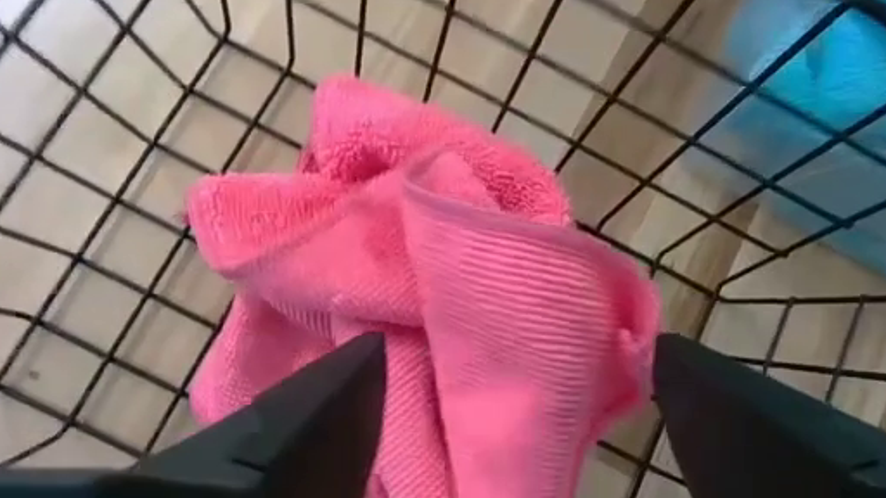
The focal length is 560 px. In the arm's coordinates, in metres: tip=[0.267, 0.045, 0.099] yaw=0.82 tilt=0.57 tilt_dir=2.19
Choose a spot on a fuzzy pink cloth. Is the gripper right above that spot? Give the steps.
Fuzzy pink cloth: pixel (412, 242)
Where the gripper would land: (497, 366)
Error right in the image ≈ -0.023 m
Error up in the image ≈ 0.033 m
Image right, in the arm's axes = (cos(yaw), sin(yaw)) = (cos(0.82), sin(0.82)) = (0.682, 0.731)
Image up, in the arm's axes = (-sin(yaw), cos(yaw)) = (-0.731, 0.682)
Move = error right × image right + error up × image up = -0.023 × (0.682, 0.731) + 0.033 × (-0.731, 0.682) = (-0.040, 0.006) m
Goal = tip + move = (0.267, 0.045) + (-0.040, 0.006) = (0.227, 0.051) m
Distance to move = √((-0.040)² + 0.006²) = 0.040 m
Lined up (within 0.02 m)? 0.040 ≥ 0.02, so no
